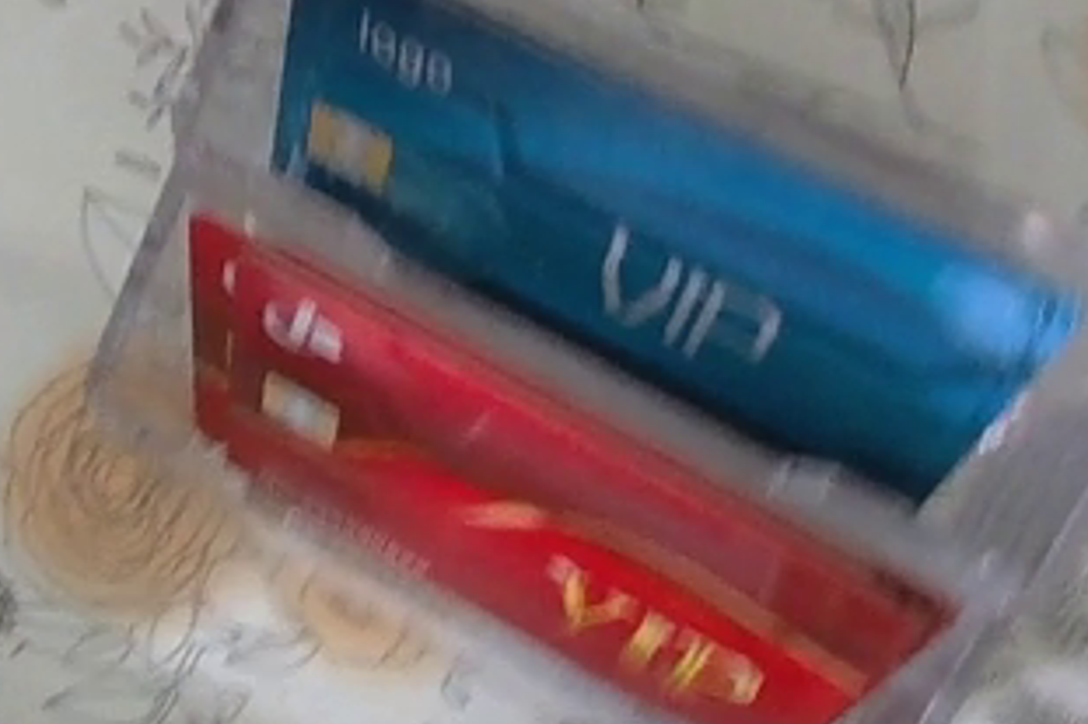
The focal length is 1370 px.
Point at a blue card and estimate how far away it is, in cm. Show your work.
Pixel: (662, 250)
Edges: (286, 69), (1007, 409)
Span in the image = sqrt((1007 - 286)**2 + (409 - 69)**2) = 797 px
Physical span ~ 8.7 cm
Distance = focal length * physical span / span in the image = 1370 * 8.7 / 797 = 15.0 cm
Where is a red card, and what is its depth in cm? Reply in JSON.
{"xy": [540, 529], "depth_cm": 16.6}
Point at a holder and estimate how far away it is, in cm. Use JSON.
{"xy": [1037, 477], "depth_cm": 14.1}
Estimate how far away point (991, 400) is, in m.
0.141
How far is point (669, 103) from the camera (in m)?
0.138
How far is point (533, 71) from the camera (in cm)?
14.3
